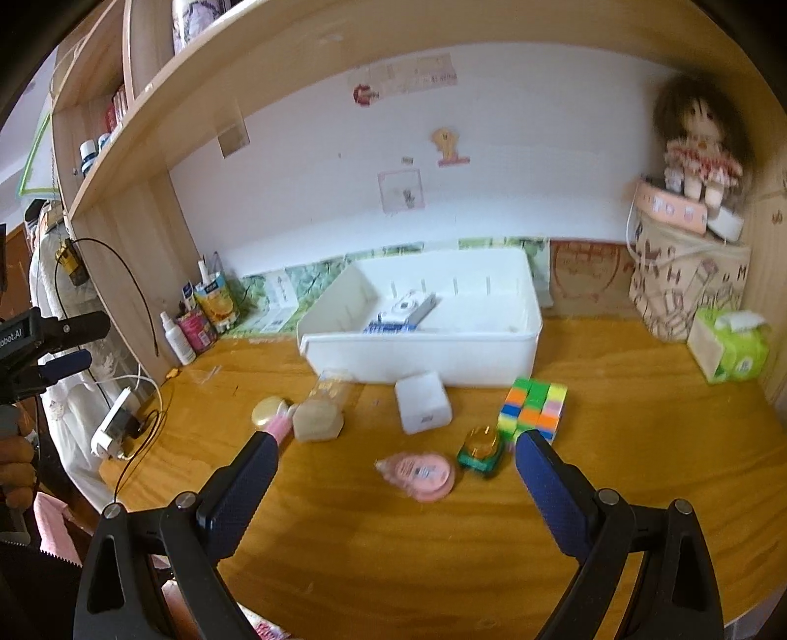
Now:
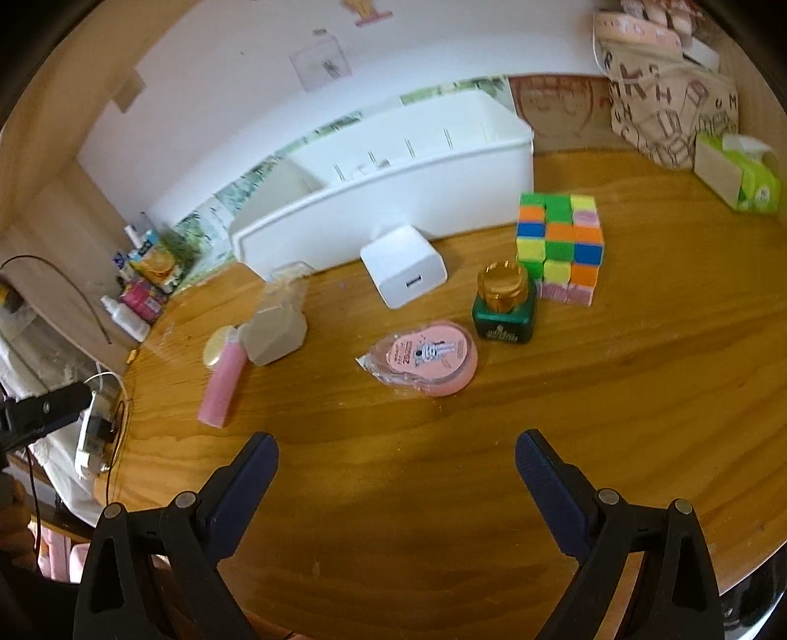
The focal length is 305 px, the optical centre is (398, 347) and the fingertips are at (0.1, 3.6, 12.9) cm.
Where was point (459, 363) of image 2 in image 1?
[441, 484]
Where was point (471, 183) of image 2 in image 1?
[485, 358]
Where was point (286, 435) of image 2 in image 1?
[310, 498]
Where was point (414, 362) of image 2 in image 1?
[413, 476]
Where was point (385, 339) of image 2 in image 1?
[397, 455]
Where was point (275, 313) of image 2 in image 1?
[322, 406]
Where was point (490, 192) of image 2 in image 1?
[497, 368]
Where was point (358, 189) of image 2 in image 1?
[403, 342]
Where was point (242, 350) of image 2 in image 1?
[290, 425]
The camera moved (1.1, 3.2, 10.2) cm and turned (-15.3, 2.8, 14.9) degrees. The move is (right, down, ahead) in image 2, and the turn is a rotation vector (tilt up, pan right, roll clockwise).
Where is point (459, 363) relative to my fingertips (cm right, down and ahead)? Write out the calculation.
Same point in image 1: (441, 484)
Lens distortion: too large to triangulate
Depth ≈ 17.3 cm
Right of the camera = (x - centre x) * depth / focal length = (459 - 398) * 17.3 / 305 = 3.5 cm
Down from the camera = (y - centre y) * depth / focal length = (363 - 347) * 17.3 / 305 = 0.9 cm
From the fingertips = (right, down, depth) - fingertips = (3.5, 0.9, 17.3) - (0.1, 3.6, 12.9) = (3.4, -2.7, 4.4) cm
Between the fingers? no
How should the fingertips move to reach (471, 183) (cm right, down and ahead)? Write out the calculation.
Same point in image 1: (485, 358)
Lens distortion: too large to triangulate
Depth ≈ 20.8 cm
Right of the camera ≈ 5.7 cm
Down from the camera ≈ -12.8 cm
From the fingertips = (right, down, depth) - fingertips = (5.7, -12.8, 20.8) - (0.1, 3.6, 12.9) = (5.6, -16.4, 7.9) cm
Between the fingers? no
